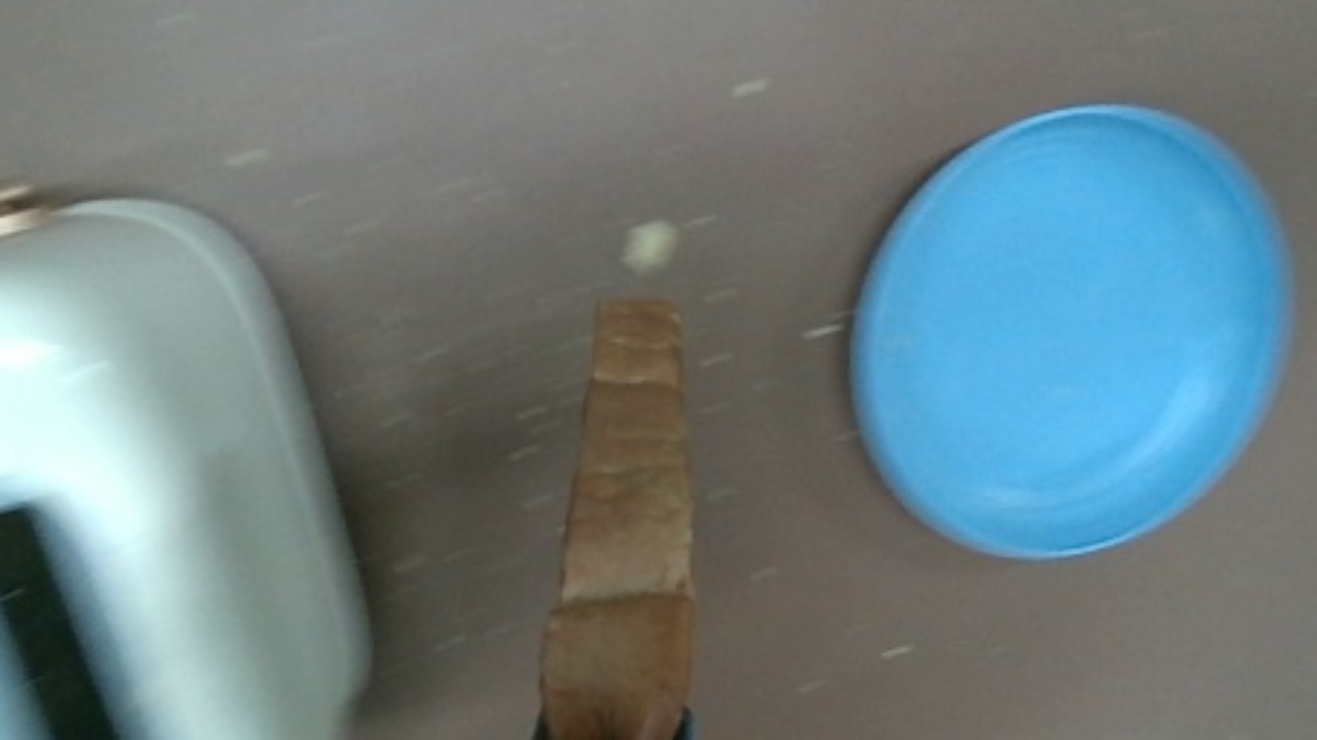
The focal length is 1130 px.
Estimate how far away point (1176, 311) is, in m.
0.507
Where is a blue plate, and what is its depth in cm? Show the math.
Pixel: (1074, 303)
Endpoints: (1071, 108), (1071, 552)
Span in the image = 552 - 108 = 444 px
Actual span: about 19.7 cm
Depth = focal length * actual span / span in the image = 1130 * 19.7 / 444 = 50.1 cm
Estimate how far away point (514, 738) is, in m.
0.498
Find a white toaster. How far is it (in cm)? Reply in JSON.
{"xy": [56, 639], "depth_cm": 30.7}
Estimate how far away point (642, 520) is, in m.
0.162
